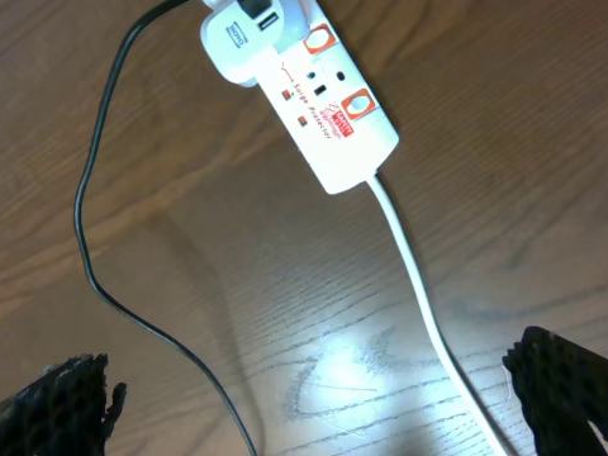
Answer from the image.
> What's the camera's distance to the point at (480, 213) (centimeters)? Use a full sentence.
In this image, the depth of the point at (480, 213) is roughly 31 centimeters.
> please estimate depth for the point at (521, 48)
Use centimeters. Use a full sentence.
The point at (521, 48) is at a depth of 29 centimeters.
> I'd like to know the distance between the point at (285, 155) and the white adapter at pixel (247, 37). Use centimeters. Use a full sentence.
The distance of the point at (285, 155) from the white adapter at pixel (247, 37) is about 10 centimeters.
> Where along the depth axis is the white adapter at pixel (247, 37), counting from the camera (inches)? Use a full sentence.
Along the camera's viewing axis, the white adapter at pixel (247, 37) is 10 inches out.
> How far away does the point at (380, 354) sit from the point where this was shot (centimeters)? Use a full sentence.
From the lens, the point at (380, 354) is about 34 centimeters away.
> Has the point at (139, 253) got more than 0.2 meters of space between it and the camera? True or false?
true
